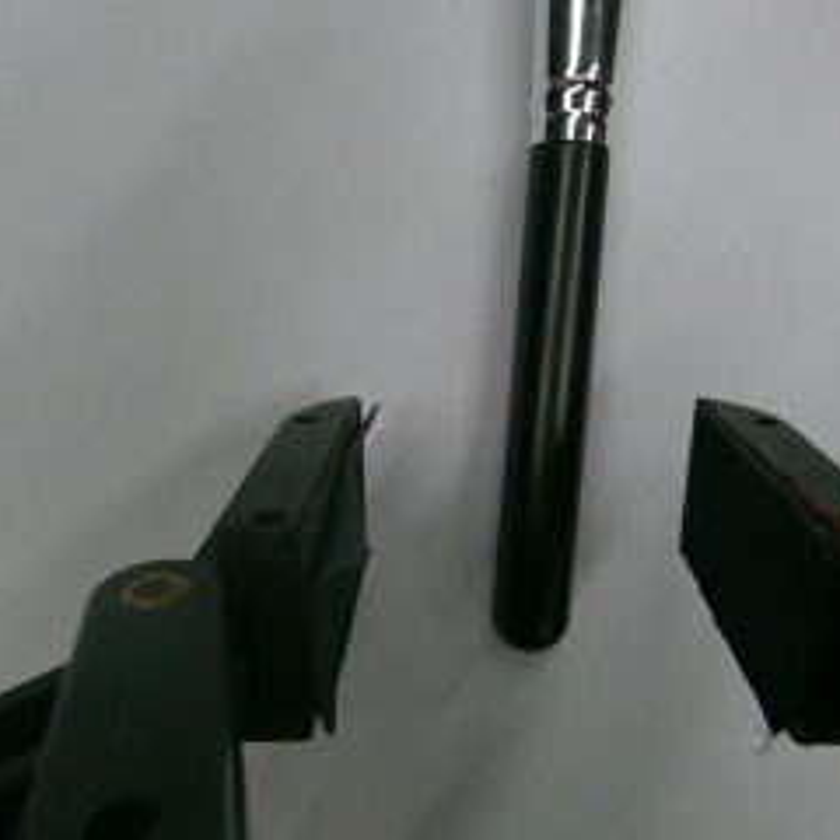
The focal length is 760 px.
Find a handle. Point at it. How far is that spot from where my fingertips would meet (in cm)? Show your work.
Where the fingertips would meet: pixel (520, 471), depth ~ 11.4 cm
Handle: pixel (554, 351), depth ~ 10.9 cm
Forward = object depth - fingertip depth = 10.9 - 11.4 = -0.5 cm
Right of the fingertips ~ 0.4 cm
Down from the fingertips ~ -1.7 cm
Straight-line distance = sqrt(forward**2 + right**2 + down**2) = sqrt((-0.5)**2 + 0.4**2 + (-1.7)**2) = 1.8 cm
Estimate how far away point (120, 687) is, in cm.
5.4
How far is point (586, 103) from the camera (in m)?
0.11
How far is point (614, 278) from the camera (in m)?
0.12
